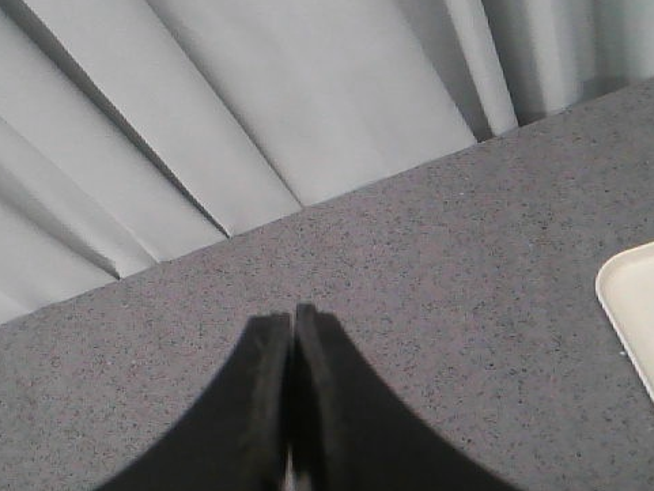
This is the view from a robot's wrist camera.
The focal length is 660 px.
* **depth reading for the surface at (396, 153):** 67.2 centimeters
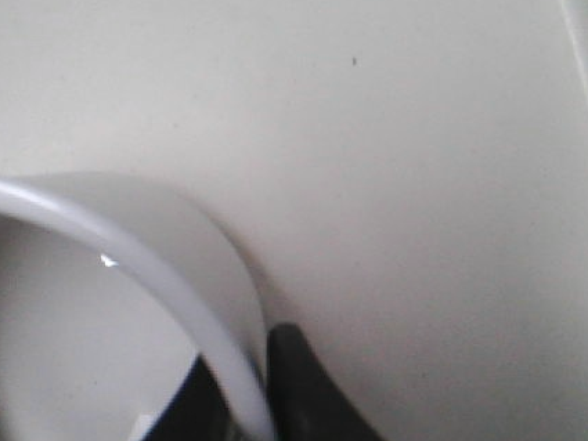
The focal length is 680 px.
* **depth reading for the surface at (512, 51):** 19.6 centimeters
